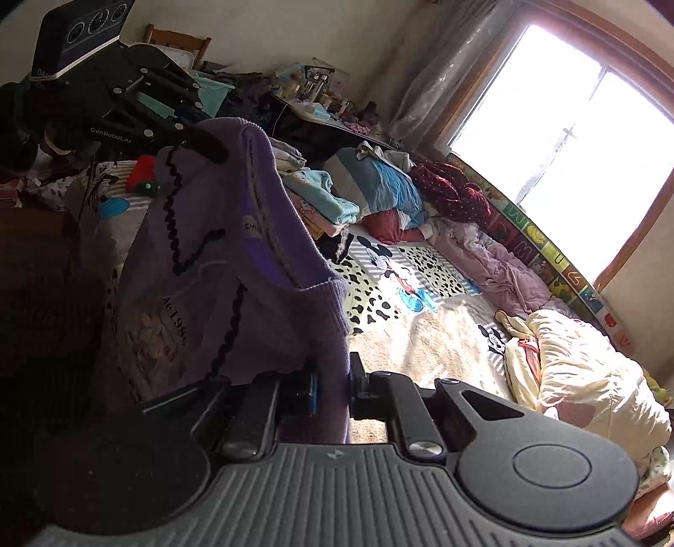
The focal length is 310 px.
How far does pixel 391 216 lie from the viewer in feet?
4.109

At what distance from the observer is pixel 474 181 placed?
1.739m

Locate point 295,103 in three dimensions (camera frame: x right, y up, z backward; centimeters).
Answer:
(-21.4, 101.8, -154.6)

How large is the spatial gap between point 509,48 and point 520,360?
2.007 meters

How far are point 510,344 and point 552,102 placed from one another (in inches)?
62.15

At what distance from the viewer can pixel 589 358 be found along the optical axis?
807 mm

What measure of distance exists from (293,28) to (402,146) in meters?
1.125

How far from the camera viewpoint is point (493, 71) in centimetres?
157.4

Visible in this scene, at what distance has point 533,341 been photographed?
3.463 ft

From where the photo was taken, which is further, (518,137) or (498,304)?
(518,137)

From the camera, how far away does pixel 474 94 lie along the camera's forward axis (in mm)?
1711

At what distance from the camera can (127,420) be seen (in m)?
0.056

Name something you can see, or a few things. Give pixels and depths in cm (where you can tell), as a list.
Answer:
- cartoon-mouse blanket [421,269]: 123.7 cm
- sweater [202,261]
- cluttered desk [312,97]: 168.4 cm

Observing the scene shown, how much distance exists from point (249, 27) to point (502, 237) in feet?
6.559

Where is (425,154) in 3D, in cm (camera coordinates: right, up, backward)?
(63.9, 89.8, -197.7)

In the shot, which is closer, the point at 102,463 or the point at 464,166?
the point at 102,463

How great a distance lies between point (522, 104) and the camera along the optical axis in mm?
1523
